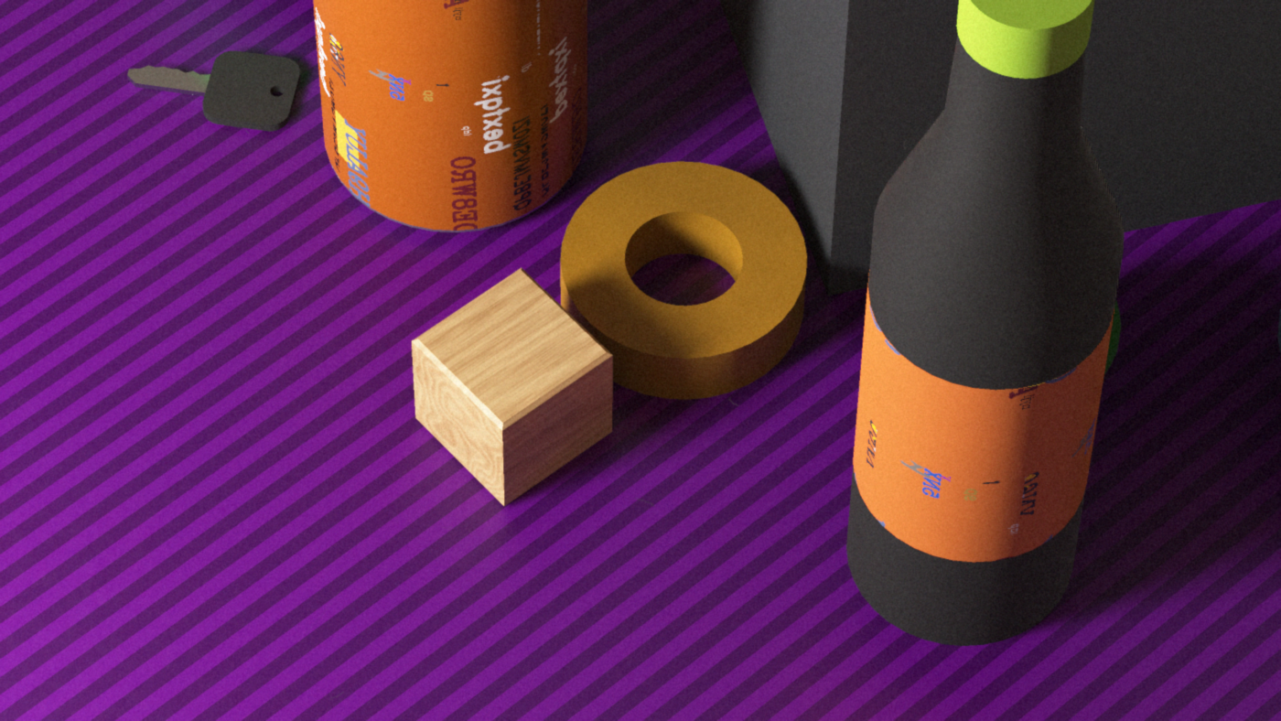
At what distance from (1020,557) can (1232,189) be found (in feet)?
0.523

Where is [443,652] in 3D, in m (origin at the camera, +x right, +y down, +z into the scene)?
(-0.051, 0.076, 1.164)

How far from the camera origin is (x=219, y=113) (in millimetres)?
1264

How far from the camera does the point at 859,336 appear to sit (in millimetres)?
1225

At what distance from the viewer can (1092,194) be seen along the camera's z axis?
104.8 centimetres

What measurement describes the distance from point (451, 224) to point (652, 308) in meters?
0.067

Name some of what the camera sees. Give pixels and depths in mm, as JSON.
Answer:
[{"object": "bottle", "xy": [985, 338], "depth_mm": 1057}, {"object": "cube", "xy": [512, 386], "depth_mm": 1168}]

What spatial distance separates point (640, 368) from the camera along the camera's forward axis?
3.950 ft

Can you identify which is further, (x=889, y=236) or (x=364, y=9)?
(x=364, y=9)

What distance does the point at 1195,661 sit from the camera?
3.821ft

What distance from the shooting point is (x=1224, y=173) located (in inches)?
48.68

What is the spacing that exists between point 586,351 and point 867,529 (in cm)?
8.9

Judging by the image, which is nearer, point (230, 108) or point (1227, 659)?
point (1227, 659)

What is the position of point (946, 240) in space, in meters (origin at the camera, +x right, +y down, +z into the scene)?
(0.071, -0.028, 1.046)

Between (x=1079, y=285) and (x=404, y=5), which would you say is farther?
(x=404, y=5)

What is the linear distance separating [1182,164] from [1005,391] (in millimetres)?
176

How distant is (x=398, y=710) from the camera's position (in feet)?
3.786

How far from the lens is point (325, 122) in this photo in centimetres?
124.2
